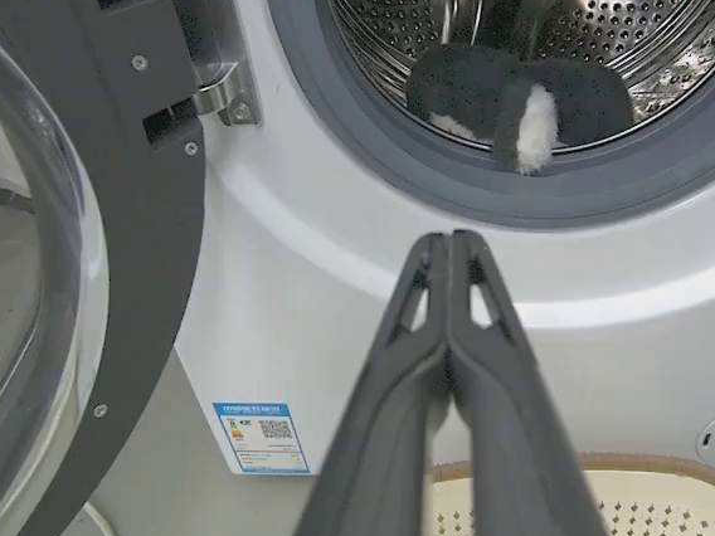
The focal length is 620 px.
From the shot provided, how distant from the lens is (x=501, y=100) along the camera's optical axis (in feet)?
1.576

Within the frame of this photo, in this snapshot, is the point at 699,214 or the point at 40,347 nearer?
the point at 40,347

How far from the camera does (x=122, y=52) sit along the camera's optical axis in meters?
0.311

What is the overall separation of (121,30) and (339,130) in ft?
0.471

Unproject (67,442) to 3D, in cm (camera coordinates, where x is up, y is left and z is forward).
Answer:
(-7.1, 11.9, 28.0)

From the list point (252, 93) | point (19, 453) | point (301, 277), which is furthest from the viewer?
point (301, 277)

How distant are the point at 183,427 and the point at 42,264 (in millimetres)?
476

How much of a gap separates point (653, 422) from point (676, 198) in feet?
0.723

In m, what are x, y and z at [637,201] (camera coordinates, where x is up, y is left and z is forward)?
(0.044, -0.192, 0.399)

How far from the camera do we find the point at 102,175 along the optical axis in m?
0.326

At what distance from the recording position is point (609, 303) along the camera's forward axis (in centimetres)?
45.0

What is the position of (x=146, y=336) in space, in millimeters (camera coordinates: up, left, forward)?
(-39, 121, 383)

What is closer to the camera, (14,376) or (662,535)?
(14,376)

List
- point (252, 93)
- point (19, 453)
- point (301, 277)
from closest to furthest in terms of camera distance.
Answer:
1. point (19, 453)
2. point (252, 93)
3. point (301, 277)

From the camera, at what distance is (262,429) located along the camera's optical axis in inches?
23.61

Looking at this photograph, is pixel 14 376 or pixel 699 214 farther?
pixel 699 214

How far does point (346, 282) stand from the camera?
0.465 m

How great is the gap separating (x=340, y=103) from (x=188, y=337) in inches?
9.69

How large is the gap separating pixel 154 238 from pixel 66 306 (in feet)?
0.235

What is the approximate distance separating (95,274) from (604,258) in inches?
12.90

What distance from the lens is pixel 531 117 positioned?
0.461m

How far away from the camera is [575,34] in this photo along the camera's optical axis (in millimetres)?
489

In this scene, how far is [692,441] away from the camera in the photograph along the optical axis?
1.717ft
